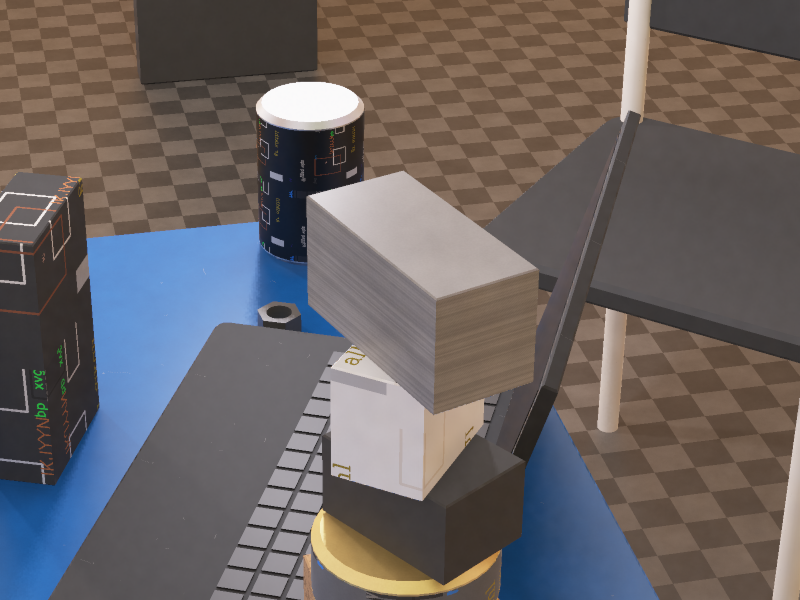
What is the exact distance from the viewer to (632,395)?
9.006 ft

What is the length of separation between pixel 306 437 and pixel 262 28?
255.8cm

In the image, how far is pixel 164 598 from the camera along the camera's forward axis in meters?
1.028

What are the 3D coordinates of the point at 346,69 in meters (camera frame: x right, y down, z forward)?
(-0.101, -0.437, 3.718)

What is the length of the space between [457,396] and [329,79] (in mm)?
2942

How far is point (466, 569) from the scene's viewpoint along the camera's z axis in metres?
0.840

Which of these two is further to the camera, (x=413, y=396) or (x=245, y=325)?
(x=245, y=325)

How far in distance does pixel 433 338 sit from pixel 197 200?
8.265 ft

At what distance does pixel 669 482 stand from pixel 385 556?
175.6cm

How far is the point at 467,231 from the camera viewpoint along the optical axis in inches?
31.18

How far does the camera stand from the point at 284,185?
1.332 meters

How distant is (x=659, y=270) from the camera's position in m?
2.112

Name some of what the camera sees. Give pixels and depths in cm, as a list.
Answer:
- nut (279, 316): 129.3 cm
- box (44, 327): 108.7 cm

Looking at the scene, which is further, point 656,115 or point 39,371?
point 656,115

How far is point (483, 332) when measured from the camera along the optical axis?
76.5 centimetres

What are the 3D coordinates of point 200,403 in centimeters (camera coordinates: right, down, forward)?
(-12.1, 6.3, 119.0)

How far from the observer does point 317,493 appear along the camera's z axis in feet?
3.644
